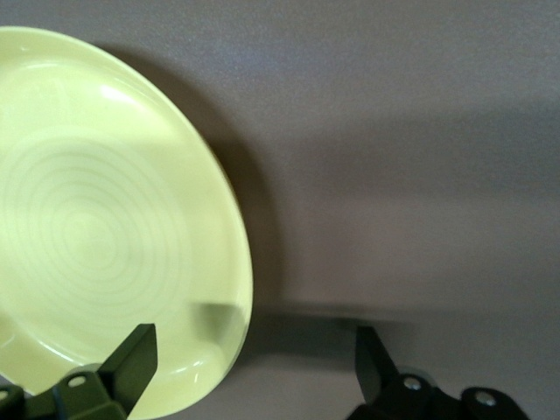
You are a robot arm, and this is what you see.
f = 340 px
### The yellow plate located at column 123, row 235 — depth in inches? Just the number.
6.1

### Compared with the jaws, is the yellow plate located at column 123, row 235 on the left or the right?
left

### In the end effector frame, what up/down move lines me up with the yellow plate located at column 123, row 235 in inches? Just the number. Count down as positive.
-1.9

